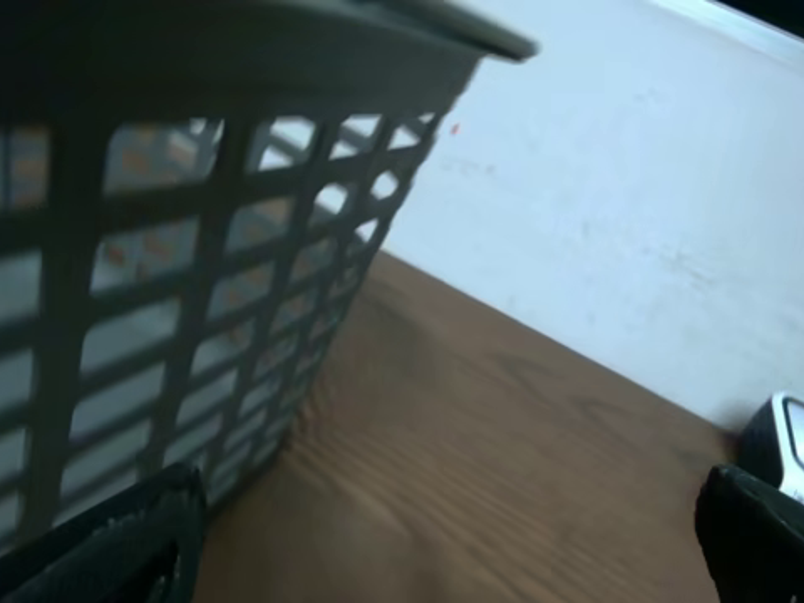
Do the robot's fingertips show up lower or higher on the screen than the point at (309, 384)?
lower
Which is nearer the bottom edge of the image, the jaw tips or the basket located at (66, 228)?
the jaw tips
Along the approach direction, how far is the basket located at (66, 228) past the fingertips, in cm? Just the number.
2.1
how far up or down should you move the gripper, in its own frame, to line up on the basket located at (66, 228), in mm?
up by 42
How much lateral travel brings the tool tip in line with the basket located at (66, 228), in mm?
left by 68
